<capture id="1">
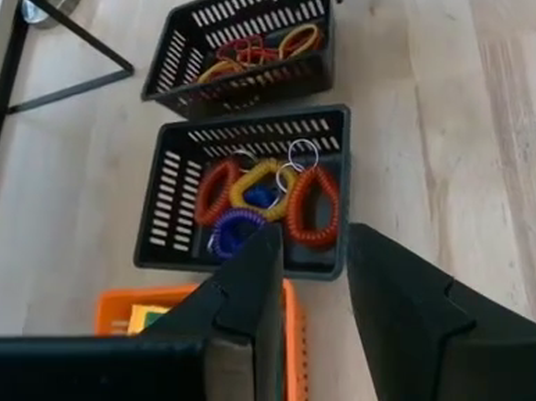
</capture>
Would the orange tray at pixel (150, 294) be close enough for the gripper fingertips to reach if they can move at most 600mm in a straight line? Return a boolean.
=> true
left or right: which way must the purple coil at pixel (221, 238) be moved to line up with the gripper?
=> right
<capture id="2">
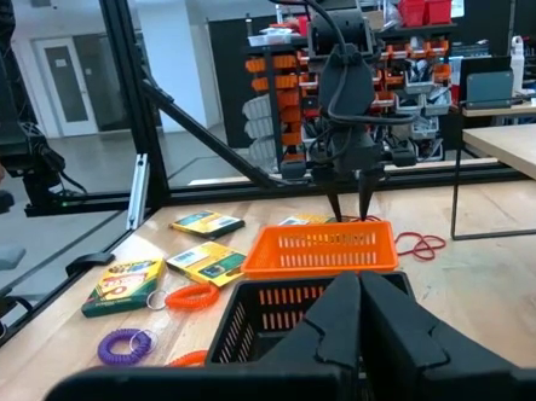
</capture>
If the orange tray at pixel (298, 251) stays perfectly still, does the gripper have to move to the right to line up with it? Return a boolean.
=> false
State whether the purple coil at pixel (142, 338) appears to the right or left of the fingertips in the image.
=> left
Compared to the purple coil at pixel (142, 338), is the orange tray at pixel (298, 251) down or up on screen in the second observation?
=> up
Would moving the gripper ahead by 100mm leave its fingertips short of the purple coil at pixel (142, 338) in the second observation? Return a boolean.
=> true
